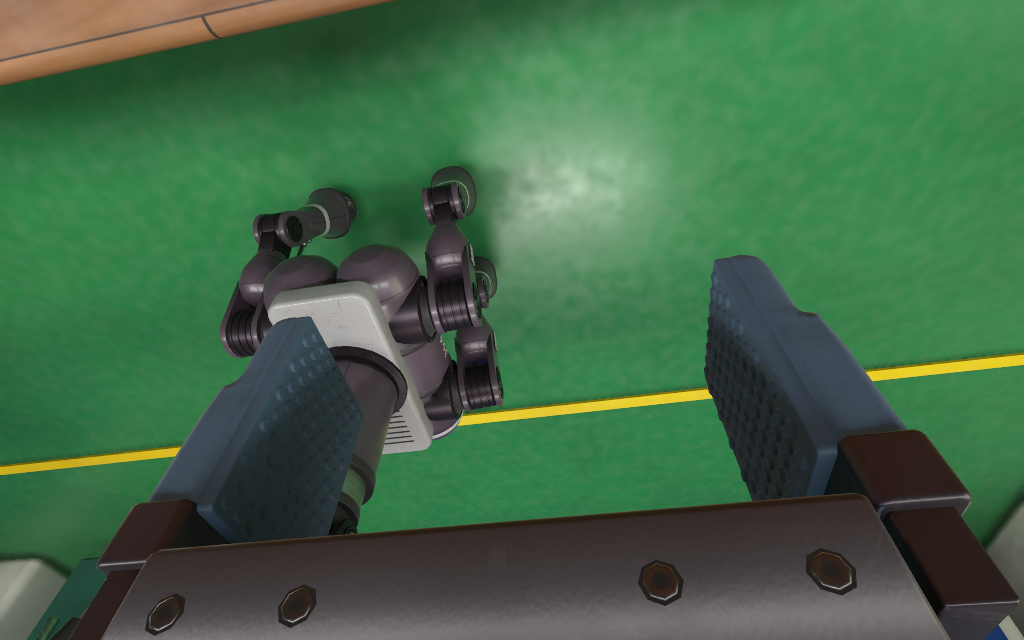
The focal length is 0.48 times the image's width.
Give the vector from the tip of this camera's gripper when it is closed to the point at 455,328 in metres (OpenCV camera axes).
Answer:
(-0.107, 0.009, 0.830)

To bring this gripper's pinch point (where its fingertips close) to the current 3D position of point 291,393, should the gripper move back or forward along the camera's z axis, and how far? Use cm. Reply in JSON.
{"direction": "back", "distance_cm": 1.8}

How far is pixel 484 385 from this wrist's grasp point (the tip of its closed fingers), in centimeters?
94.8

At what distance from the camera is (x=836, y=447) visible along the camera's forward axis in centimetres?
7.3

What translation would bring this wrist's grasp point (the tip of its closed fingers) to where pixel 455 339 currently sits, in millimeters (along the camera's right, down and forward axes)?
(-129, 37, 1028)

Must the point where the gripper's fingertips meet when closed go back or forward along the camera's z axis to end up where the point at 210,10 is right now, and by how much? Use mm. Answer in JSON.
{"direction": "forward", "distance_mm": 302}

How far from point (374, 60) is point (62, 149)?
0.862 meters

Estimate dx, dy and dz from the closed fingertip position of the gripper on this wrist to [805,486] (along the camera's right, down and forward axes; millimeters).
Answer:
(44, 19, -52)

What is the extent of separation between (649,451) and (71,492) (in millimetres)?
2555

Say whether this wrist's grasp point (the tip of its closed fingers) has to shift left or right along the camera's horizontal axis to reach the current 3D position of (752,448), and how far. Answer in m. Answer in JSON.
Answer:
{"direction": "right", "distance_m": 0.047}

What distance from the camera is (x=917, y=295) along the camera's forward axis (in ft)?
5.112

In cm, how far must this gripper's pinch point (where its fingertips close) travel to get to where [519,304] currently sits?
147.2

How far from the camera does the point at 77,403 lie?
6.313 feet

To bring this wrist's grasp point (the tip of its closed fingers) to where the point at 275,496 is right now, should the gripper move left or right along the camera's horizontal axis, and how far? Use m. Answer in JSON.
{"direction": "left", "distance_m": 0.048}

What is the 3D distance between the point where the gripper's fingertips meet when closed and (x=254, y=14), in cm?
46.0

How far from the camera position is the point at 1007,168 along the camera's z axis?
51.43 inches

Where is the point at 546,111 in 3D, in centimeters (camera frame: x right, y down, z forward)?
(8.3, -50.2, 123.5)

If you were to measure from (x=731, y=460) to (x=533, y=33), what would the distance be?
1.754 meters

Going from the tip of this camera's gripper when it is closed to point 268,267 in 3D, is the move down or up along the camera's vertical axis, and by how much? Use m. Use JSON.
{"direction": "up", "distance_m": 0.113}

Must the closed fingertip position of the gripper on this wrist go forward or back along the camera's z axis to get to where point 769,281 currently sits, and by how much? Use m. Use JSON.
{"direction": "back", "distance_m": 0.028}
